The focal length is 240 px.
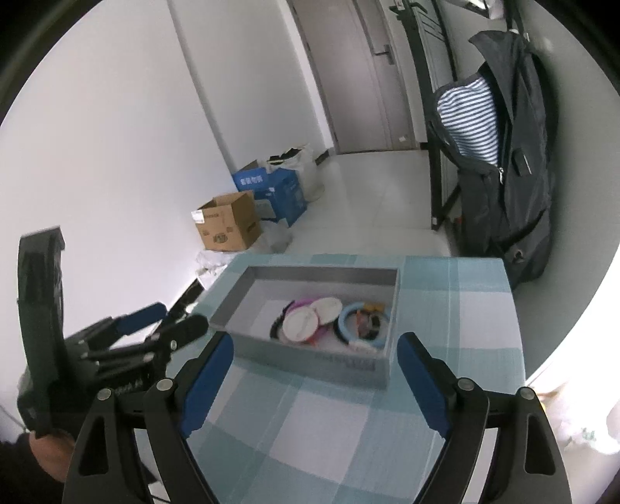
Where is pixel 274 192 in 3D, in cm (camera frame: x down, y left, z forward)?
(-40.1, 22.5, 120.4)

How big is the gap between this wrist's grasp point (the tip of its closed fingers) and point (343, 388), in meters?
0.105

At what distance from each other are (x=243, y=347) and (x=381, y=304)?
150 mm

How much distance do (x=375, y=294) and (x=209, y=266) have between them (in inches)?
38.53

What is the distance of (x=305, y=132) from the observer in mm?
1906

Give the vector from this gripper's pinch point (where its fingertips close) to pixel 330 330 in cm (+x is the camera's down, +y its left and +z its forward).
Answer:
(3.0, -1.4, 12.5)

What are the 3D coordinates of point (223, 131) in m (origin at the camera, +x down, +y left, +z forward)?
(-0.798, 0.539, 1.144)

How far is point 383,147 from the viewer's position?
209.3 centimetres

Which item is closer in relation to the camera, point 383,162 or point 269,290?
point 269,290

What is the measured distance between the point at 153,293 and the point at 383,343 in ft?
3.410

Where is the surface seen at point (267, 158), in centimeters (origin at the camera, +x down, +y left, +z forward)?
(-76.9, 34.2, 151.4)

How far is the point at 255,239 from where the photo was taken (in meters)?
1.066

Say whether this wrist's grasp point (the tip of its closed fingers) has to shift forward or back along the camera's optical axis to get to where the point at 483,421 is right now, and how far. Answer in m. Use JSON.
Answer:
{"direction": "back", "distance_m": 0.082}

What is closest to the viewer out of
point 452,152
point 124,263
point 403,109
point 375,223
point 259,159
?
point 452,152

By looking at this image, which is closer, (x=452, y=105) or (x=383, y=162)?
(x=452, y=105)

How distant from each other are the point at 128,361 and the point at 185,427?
0.258 ft

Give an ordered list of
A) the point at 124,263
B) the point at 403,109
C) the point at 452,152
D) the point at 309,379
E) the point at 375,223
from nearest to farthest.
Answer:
the point at 309,379 < the point at 452,152 < the point at 124,263 < the point at 375,223 < the point at 403,109

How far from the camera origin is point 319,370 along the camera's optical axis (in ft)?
0.646

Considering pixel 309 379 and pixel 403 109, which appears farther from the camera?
pixel 403 109

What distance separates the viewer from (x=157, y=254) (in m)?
0.891

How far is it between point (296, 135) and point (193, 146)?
1.070 metres

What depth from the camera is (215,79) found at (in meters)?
0.976

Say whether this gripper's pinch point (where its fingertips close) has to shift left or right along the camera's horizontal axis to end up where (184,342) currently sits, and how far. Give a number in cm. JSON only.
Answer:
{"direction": "left", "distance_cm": 9.3}

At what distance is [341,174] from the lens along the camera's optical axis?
1.821 metres

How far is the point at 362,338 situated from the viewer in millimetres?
230

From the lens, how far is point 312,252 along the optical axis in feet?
3.657
